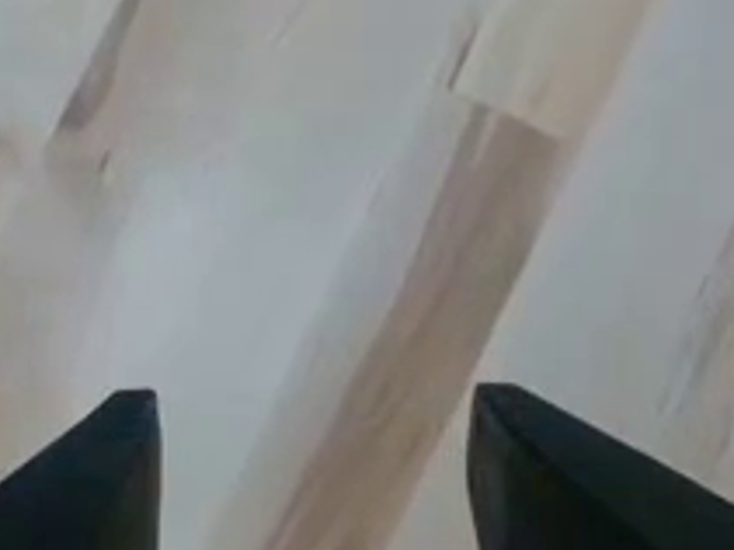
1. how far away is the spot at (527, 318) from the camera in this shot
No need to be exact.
roughly 31 cm
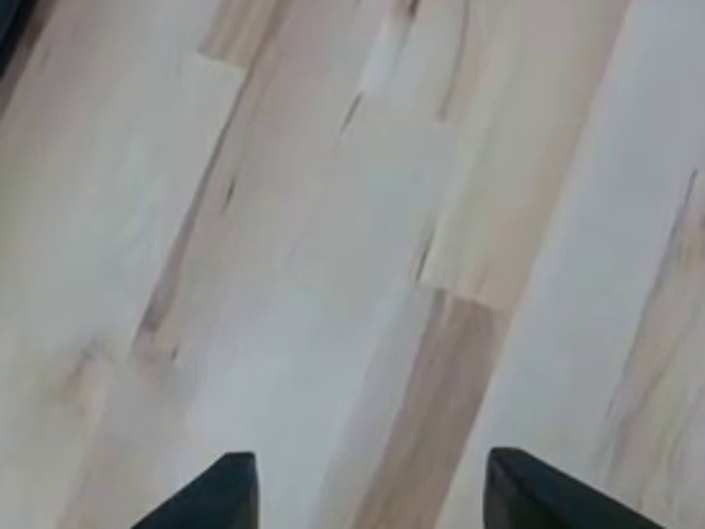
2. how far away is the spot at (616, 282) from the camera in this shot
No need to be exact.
roughly 32 cm
